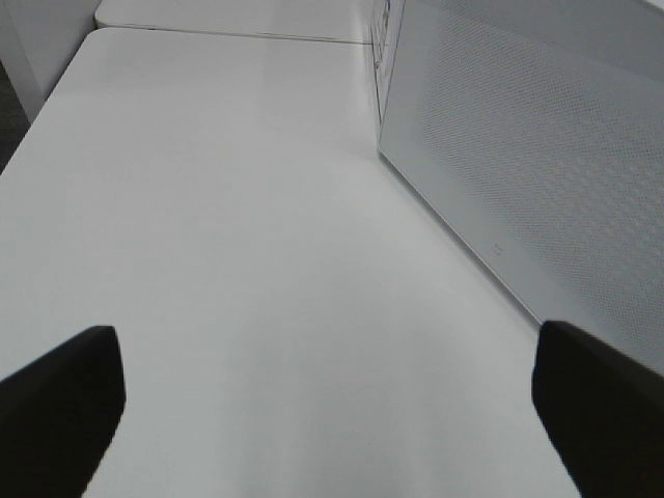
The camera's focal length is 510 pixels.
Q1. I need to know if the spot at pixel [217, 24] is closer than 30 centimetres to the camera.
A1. no

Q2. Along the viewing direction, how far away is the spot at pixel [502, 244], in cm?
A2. 41.0

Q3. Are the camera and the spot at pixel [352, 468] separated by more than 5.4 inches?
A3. yes

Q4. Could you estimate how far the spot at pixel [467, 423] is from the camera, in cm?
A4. 34.9

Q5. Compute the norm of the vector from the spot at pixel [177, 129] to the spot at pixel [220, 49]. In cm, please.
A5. 16.9

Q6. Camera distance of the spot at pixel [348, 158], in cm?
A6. 53.3

